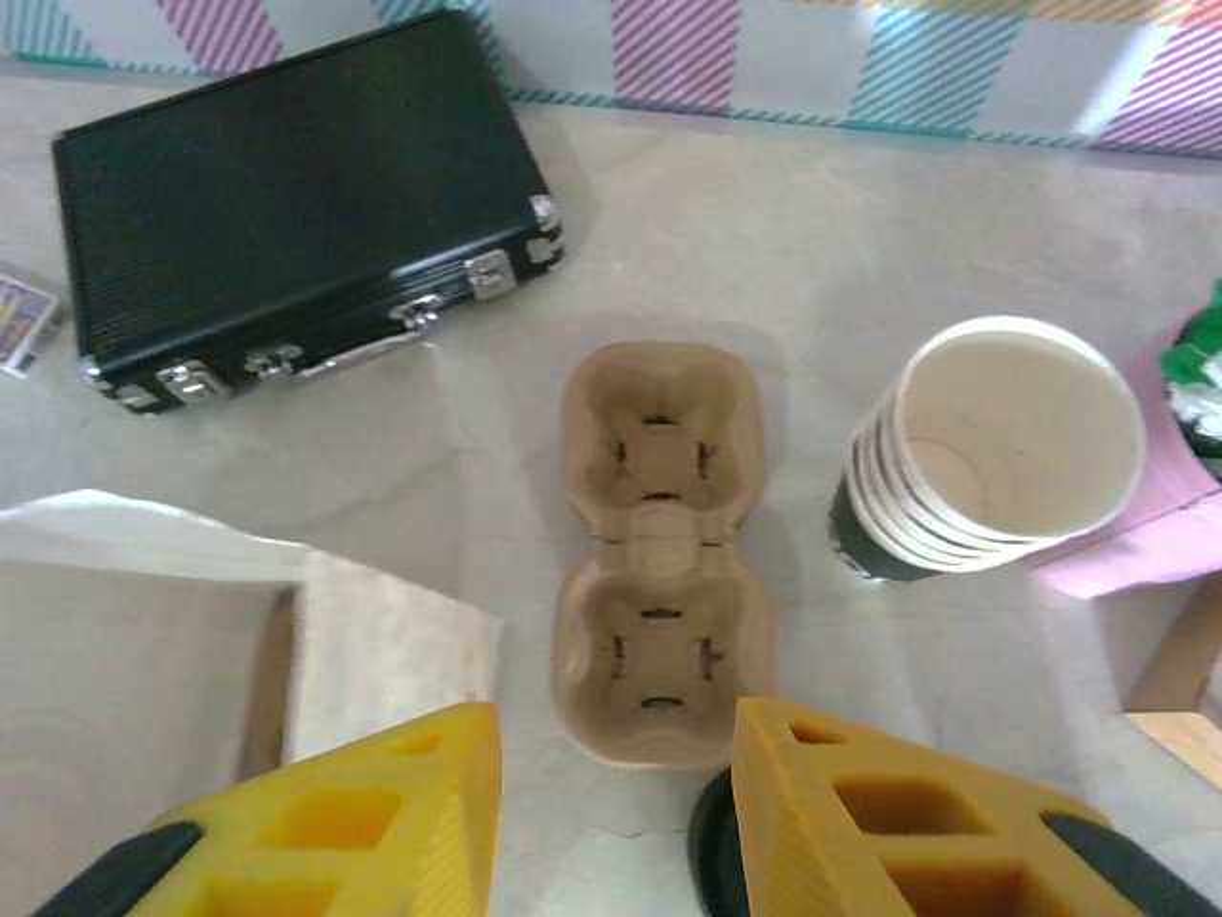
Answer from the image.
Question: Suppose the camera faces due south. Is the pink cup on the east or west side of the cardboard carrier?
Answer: west

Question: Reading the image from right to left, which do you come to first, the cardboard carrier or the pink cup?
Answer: the pink cup

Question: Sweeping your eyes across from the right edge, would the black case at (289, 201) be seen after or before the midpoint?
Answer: after

